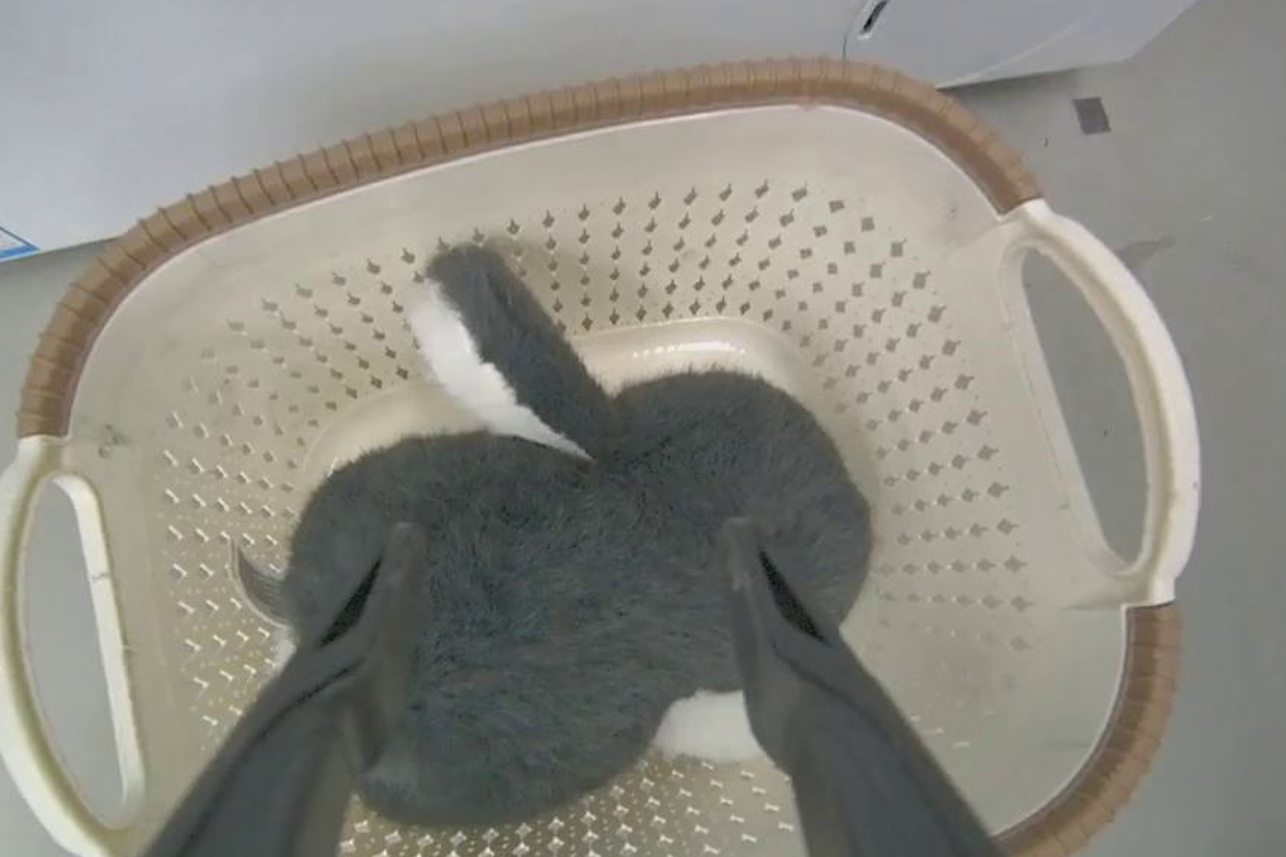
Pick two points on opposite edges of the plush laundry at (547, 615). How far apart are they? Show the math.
Physical size ≈ 17.5 cm
Endpoints: (439, 828), (670, 376)
Size in pixels = sqrt((670 - 439)^2 + (828 - 376)^2) = 508 px
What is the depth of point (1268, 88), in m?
0.373
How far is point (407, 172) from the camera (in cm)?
22.3
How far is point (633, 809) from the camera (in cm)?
25.7
